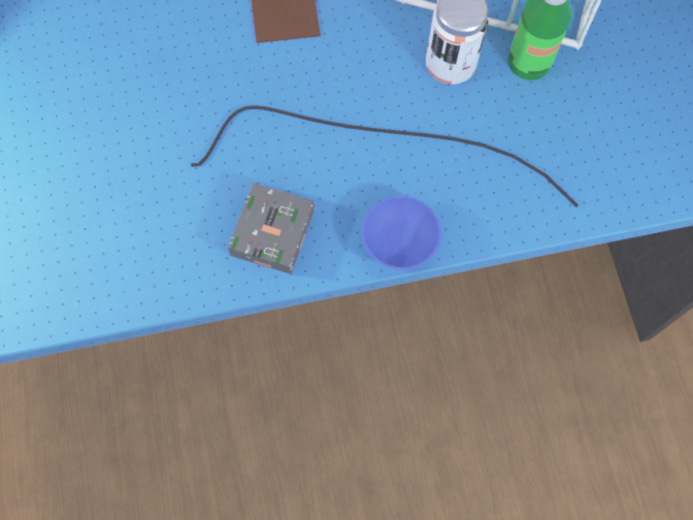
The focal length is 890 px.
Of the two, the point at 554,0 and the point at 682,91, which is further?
the point at 682,91

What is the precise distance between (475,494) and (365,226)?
783 mm

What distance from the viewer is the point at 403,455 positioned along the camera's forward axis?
1.628m

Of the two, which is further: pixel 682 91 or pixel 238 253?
pixel 682 91

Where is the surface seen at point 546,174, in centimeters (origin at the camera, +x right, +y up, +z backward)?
(23.8, 10.2, -105.6)

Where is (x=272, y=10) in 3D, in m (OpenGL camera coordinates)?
(-0.094, 0.316, -1.132)

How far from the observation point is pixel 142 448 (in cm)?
162.9

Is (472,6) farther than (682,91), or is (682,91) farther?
(682,91)

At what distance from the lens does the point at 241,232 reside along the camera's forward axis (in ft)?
3.289

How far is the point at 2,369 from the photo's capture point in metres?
1.675

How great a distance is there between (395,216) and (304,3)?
0.314m

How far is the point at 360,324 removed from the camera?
171.0cm

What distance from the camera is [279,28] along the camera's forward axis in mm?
1123

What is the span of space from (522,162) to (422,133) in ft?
0.411

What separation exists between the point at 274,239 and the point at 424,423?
75.9 centimetres

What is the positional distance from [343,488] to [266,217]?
760mm

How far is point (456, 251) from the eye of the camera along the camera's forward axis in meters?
1.028

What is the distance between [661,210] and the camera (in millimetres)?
1047

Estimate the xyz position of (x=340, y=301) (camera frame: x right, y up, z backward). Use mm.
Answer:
(-11, -81, -1725)

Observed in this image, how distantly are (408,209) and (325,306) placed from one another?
71.5cm

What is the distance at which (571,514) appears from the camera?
1595mm
